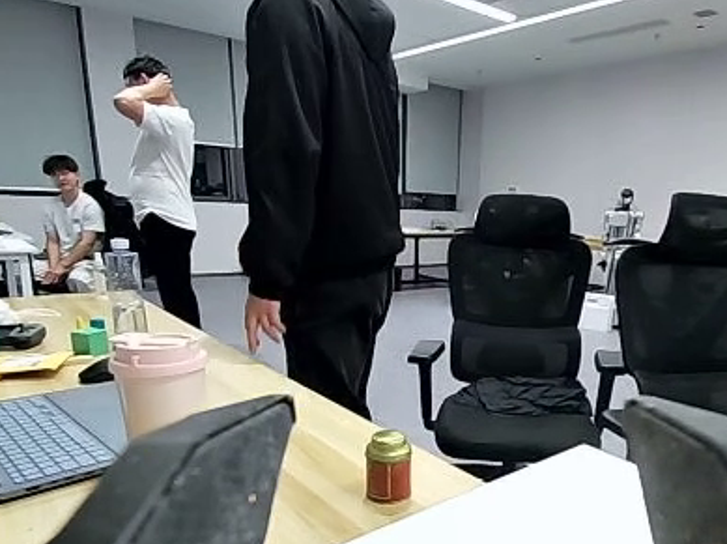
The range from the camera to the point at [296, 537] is 463 mm.
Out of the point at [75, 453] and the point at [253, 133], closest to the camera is the point at [75, 453].
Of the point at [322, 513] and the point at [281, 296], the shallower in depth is the point at [322, 513].
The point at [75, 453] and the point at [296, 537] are 265 mm apart.
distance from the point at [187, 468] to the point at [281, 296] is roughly 982 mm
